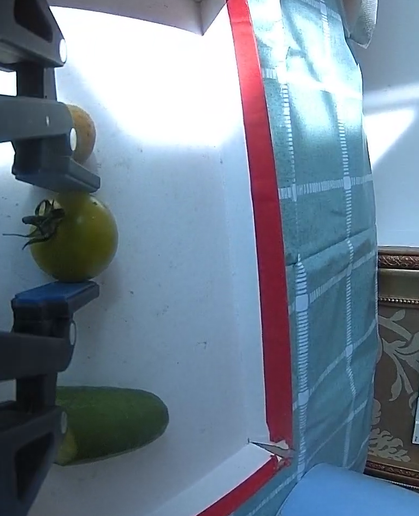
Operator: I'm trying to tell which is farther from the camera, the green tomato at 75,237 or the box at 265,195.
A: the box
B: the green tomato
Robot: A: the box
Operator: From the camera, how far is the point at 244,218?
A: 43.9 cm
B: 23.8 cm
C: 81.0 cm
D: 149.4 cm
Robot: B: 23.8 cm
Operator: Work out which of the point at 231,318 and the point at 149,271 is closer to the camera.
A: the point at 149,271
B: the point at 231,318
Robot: A: the point at 149,271
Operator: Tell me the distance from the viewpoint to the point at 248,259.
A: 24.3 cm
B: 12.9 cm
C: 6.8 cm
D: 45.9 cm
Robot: A: 24.3 cm
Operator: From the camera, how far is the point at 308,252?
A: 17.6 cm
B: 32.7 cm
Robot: B: 32.7 cm
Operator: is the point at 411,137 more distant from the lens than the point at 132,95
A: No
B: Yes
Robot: B: Yes
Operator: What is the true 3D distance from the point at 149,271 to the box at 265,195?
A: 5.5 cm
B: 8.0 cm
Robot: B: 8.0 cm
